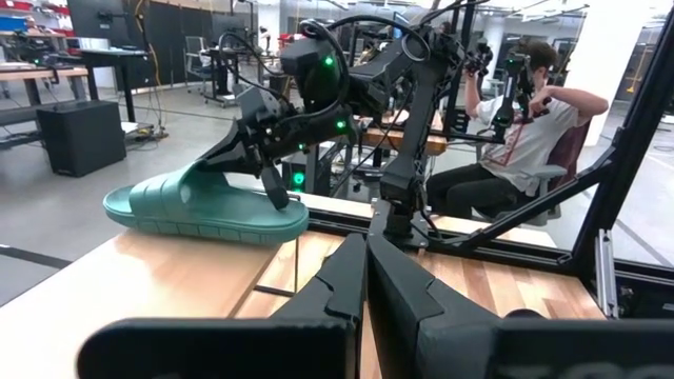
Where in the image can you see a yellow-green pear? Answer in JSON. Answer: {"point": null}
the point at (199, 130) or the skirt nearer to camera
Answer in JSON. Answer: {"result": null}
